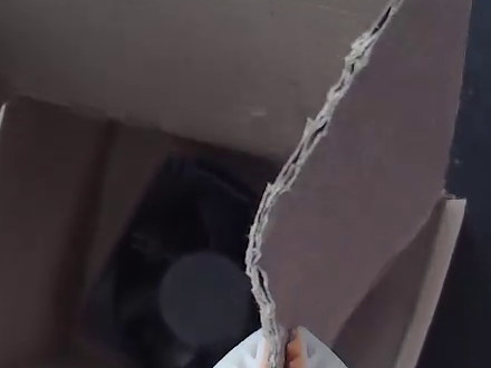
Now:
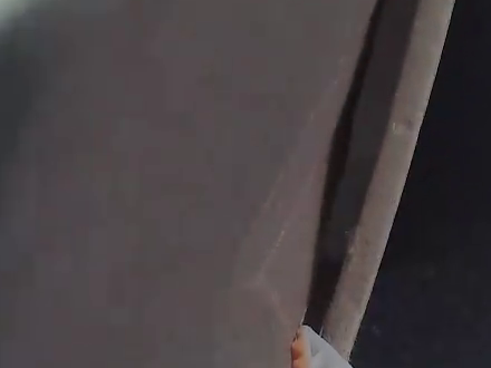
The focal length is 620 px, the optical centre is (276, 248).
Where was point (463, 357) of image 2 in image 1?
out of view
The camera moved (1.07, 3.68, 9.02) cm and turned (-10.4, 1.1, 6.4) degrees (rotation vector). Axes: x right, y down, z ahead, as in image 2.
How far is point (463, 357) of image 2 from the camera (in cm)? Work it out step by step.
Same point in image 1: out of view, so can't triangulate
Estimated depth: about 19.6 cm
